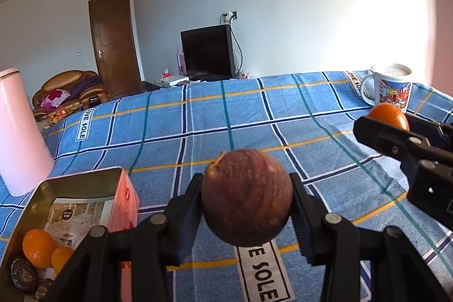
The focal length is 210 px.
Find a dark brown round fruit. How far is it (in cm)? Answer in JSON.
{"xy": [246, 188], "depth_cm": 8.4}
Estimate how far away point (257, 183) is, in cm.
8.5
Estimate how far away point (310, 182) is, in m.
0.233
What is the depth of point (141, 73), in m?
4.029
